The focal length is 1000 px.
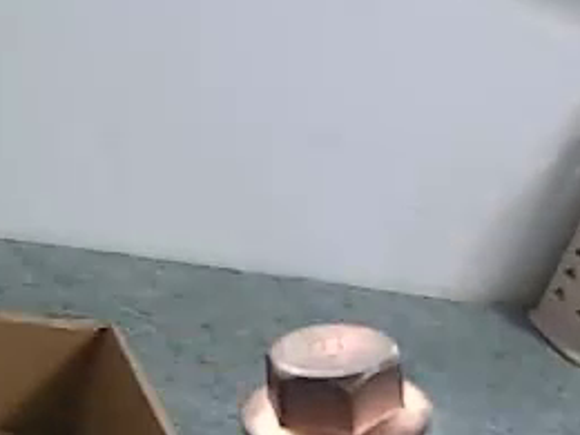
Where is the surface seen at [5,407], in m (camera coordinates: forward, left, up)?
(0.368, 0.103, -0.069)

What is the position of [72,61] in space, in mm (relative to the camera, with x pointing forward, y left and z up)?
(480, 100, 71)

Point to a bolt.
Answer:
(337, 395)

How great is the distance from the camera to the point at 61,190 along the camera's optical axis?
0.509 m

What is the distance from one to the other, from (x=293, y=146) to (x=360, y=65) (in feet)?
0.183

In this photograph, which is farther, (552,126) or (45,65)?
(552,126)

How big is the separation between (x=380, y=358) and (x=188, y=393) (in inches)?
14.31

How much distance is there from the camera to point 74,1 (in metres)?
0.467

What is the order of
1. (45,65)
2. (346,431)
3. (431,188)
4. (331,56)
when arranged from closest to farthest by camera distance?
(346,431) → (45,65) → (331,56) → (431,188)

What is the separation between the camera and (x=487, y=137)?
0.607 m

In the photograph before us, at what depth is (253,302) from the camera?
56.6cm

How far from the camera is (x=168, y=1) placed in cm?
48.5

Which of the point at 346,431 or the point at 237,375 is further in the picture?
the point at 237,375

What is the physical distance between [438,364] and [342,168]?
0.129 meters

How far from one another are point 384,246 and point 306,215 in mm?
64

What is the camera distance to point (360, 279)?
62.3 cm

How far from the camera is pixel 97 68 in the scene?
1.596 ft

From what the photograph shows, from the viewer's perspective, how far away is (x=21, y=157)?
492 mm
